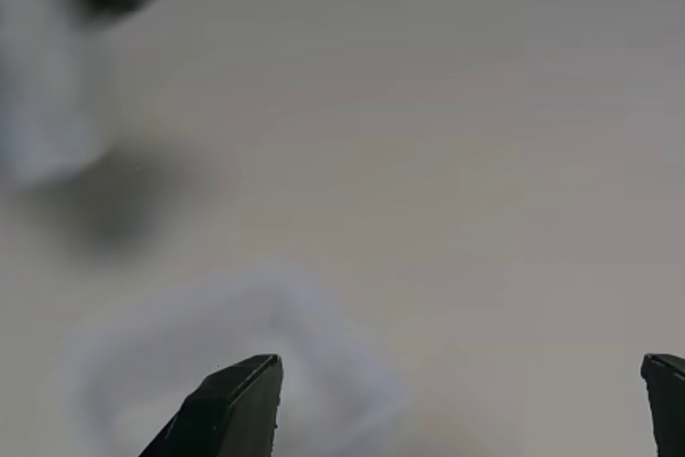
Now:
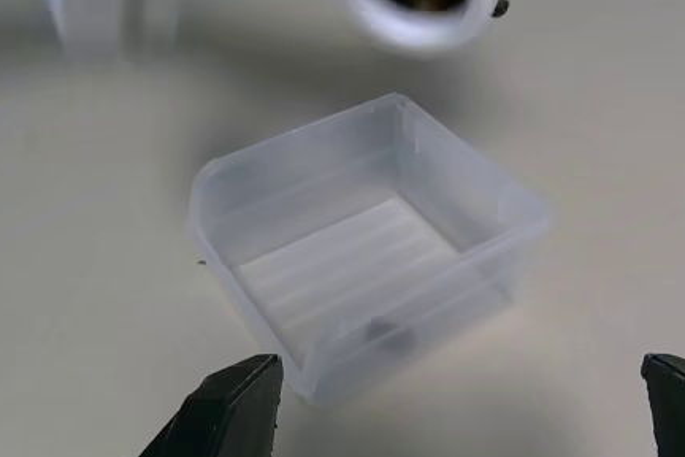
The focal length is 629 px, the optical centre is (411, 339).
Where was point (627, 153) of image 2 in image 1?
[496, 320]
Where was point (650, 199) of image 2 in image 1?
[512, 368]
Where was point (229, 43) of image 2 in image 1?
[136, 188]
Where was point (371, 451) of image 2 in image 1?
out of view
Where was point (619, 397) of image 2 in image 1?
out of view
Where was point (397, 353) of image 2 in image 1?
out of view
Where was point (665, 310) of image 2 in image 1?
out of view
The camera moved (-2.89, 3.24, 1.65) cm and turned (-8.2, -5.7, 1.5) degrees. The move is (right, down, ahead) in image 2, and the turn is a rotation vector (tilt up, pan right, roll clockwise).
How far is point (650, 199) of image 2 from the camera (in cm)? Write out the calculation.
Same point in image 1: (512, 368)
Lens distortion: small
Corrected for the turn = (512, 368) rotated by (8.2, 5.7, -1.5) degrees = (578, 274)
Parallax in y = 274 - 199 = 75 px
Pixels from centre = 274 - 339 = -65 px
Depth = (focal length * move down - pixels from centre * move ahead) / parallax = (629 * 3.24 - (-65) * 1.65) / 75 = (2037.96 - (-107.25)) / 75 = 2145.21 / 75 = 28.6 cm
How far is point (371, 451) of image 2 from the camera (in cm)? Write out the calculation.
Same point in image 1: out of view, so can't triangulate
Depth ≈ 20.9 cm
